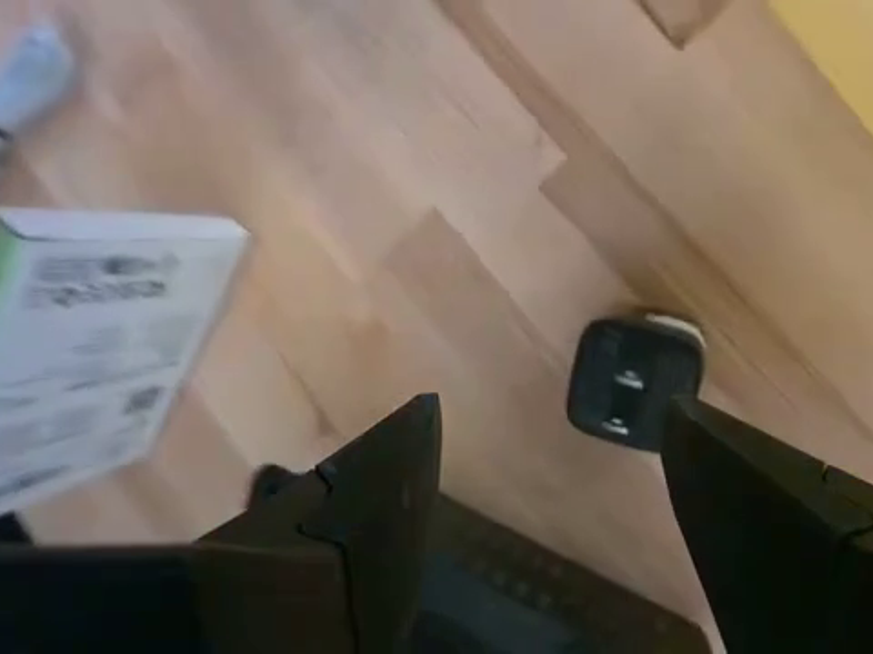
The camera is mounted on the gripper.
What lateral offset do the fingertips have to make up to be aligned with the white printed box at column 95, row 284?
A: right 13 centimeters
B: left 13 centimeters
B
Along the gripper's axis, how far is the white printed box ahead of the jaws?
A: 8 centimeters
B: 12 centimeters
A
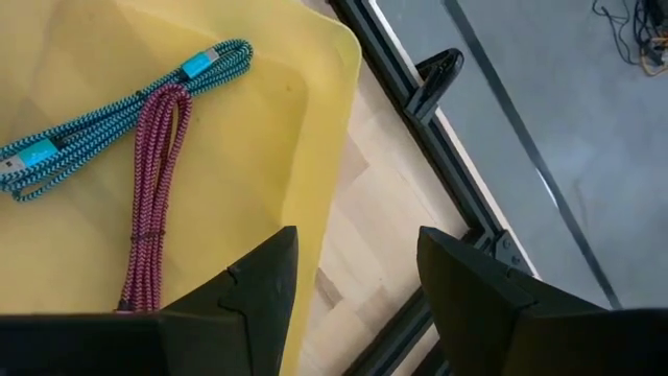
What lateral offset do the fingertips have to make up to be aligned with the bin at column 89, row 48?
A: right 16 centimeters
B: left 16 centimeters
B
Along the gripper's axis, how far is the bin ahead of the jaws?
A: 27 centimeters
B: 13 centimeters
B
